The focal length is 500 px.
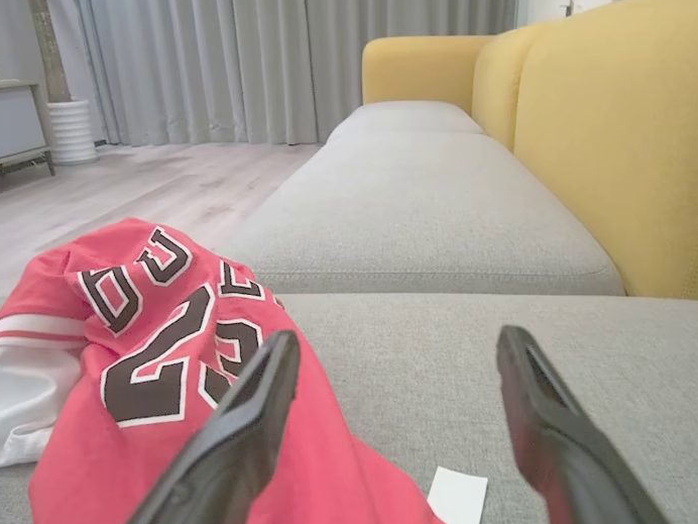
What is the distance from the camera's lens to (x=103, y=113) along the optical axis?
3878mm

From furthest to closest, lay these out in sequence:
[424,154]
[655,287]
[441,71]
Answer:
[441,71] > [424,154] > [655,287]

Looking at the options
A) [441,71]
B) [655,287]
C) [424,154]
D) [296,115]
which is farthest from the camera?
[296,115]

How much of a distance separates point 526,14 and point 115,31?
8.978ft

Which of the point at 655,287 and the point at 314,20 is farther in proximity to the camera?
the point at 314,20

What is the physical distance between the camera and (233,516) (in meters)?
0.07

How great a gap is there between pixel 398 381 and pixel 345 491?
0.12 meters

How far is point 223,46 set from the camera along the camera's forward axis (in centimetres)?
361.9

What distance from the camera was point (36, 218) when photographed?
215.9 cm

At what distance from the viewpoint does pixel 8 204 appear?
7.882 feet

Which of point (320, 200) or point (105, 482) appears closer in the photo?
point (105, 482)

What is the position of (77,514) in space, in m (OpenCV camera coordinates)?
(-0.108, 0.101, 0.197)

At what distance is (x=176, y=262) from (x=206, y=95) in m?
3.79

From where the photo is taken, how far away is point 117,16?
3628 mm

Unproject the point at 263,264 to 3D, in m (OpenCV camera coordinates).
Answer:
(-0.109, 0.004, 0.655)

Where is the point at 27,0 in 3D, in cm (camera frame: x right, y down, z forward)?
(-186.2, -151.6, 311.4)

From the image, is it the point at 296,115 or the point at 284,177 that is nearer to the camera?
the point at 284,177

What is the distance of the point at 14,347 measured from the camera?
0.899ft

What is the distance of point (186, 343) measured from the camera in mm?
235

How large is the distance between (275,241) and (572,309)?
0.41 meters

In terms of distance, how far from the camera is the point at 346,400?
294 mm

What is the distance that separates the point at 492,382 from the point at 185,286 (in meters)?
0.19

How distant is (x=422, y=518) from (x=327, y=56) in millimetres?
3712
